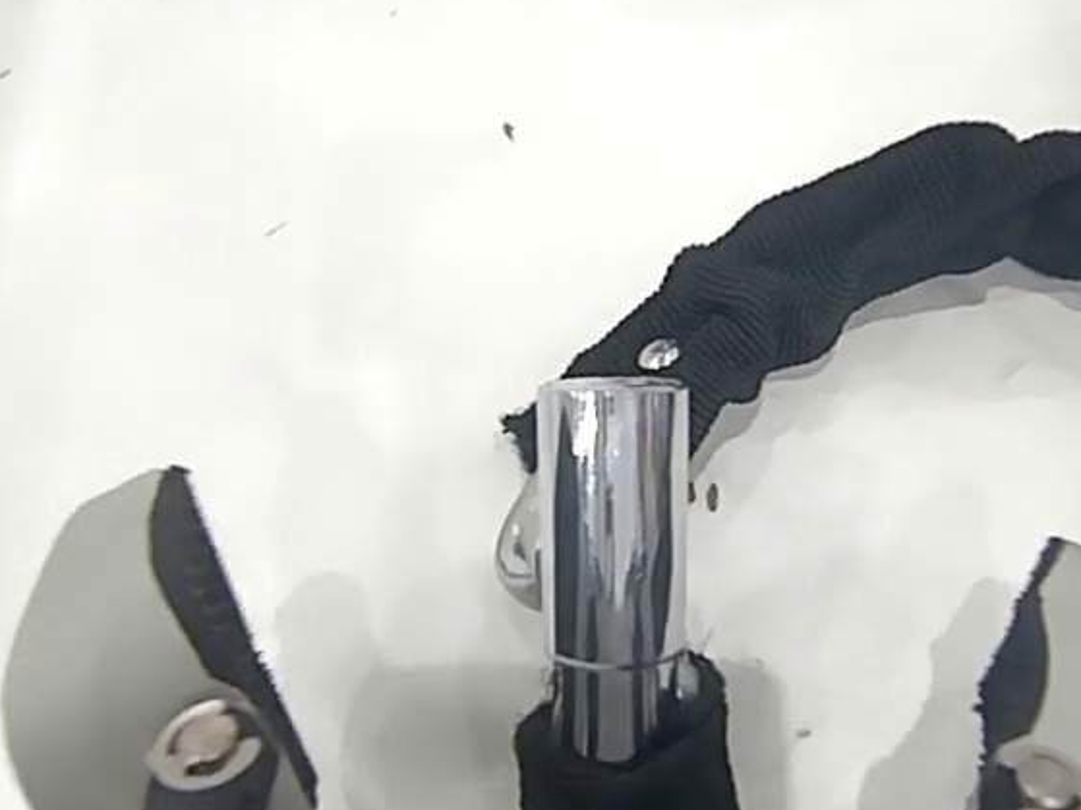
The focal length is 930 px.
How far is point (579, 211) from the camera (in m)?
0.166
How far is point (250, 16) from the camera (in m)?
0.184
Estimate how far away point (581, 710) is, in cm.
11.3
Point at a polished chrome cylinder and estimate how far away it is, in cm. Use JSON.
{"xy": [612, 439], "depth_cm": 11.0}
